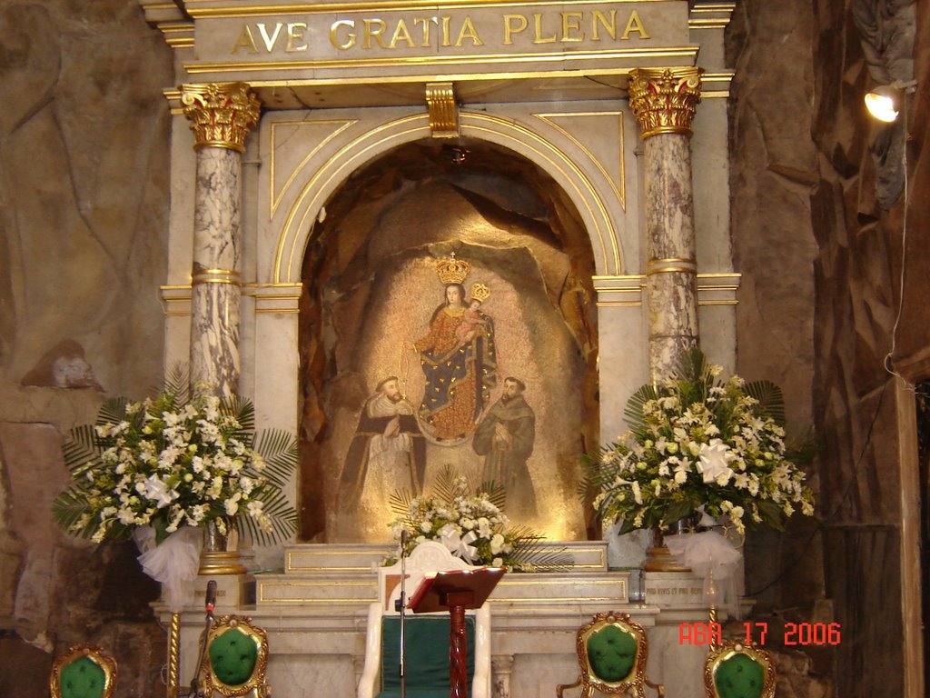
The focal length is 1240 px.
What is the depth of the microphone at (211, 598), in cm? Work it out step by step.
Edge pixels: (212, 579), (208, 622)
True size across the view ≈ 21.6 cm
Size in the image = √((212 − 208)² + (622 − 579)²) = 43 px
Depth = focal length × true size / size in the image = 1240 × 21.6 / 43 = 622.9 cm
